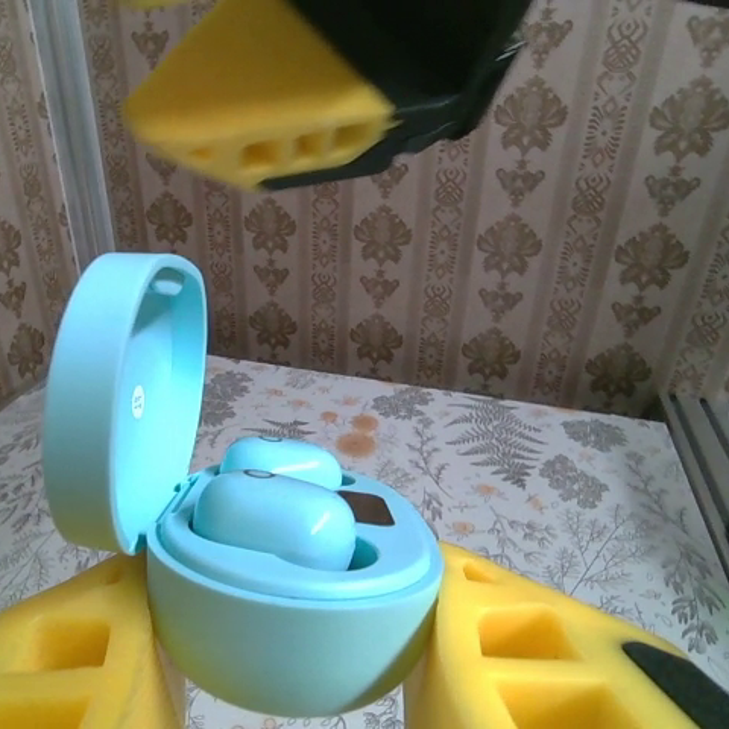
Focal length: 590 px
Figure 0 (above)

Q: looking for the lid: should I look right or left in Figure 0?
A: Left
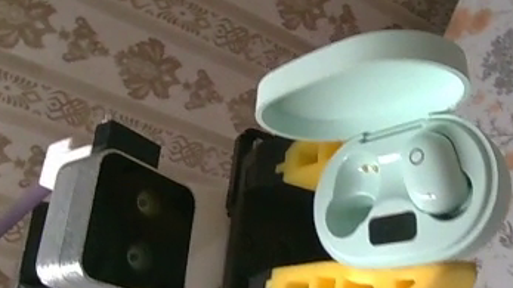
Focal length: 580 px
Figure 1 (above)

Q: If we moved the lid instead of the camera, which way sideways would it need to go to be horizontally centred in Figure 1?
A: Left
